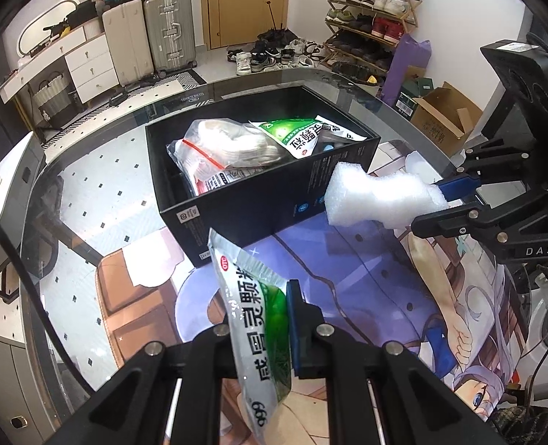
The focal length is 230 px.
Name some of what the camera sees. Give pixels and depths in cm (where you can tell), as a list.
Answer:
- shoe rack (371, 25)
- black box (239, 212): 14.8 cm
- silver-green medicine sachet (255, 321): 7.9 cm
- anime-print mat (367, 284): 17.6 cm
- foam block (378, 199): 12.0 cm
- cardboard box (443, 117): 84.2 cm

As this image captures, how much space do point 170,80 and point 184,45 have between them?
320 millimetres

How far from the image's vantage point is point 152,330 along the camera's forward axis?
0.474 ft

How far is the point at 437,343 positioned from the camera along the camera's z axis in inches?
5.72

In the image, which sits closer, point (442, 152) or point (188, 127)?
point (188, 127)

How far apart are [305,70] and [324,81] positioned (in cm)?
5.1

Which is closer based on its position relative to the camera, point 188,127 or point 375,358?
point 375,358

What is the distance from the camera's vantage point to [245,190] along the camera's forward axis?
5.33 inches

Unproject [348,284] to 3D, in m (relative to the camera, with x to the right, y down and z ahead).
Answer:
(0.063, 0.051, 0.176)

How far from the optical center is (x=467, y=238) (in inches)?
8.20

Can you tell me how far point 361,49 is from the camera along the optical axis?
3.816ft

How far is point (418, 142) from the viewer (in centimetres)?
33.1

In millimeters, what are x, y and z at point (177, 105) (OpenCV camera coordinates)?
(-174, -212, 337)

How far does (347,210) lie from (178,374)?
0.383 ft

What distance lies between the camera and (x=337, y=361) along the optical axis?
6.1 cm

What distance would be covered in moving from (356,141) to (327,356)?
0.16 metres

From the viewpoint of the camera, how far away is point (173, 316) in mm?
153

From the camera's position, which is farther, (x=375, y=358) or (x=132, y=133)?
(x=132, y=133)
